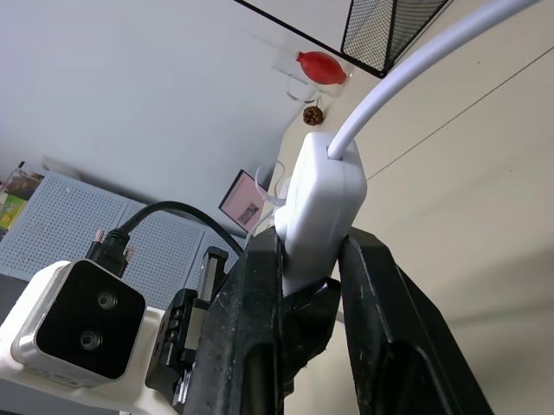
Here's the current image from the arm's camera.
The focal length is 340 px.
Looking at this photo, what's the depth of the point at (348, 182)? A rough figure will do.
I'd estimate 8 cm.
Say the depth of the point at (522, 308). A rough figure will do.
That's 16 cm.
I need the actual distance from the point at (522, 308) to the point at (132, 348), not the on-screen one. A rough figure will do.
The distance is about 18 cm.
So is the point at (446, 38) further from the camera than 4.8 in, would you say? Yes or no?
No
